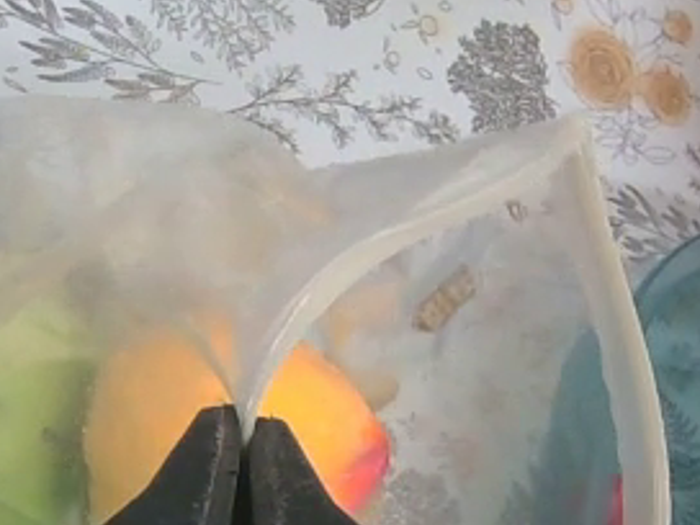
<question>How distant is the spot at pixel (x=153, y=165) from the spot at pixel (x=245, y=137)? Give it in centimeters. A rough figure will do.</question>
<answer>5 centimeters</answer>
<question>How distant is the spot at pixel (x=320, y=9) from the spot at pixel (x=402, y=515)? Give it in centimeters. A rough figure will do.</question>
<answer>21 centimeters</answer>
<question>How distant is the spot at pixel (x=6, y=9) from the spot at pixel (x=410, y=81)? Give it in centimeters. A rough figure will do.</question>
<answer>17 centimeters</answer>
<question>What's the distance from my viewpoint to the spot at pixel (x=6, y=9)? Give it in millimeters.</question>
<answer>370 millimeters</answer>
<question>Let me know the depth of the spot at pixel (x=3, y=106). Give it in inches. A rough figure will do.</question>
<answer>14 inches</answer>
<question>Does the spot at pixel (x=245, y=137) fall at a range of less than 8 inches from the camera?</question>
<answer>No</answer>
